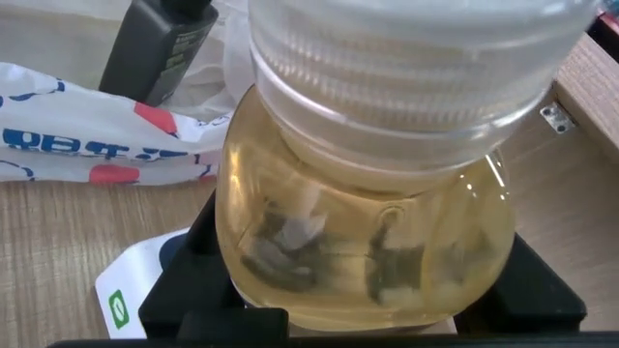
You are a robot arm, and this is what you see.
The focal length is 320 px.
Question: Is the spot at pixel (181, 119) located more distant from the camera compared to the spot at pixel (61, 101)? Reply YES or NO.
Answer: YES

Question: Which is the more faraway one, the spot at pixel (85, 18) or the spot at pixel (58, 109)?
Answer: spot at pixel (85, 18)

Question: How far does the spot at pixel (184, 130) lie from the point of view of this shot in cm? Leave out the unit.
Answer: 17.4

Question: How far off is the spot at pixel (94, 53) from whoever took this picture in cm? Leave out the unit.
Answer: 26.4

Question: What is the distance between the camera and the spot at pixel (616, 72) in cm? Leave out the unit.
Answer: 22.4

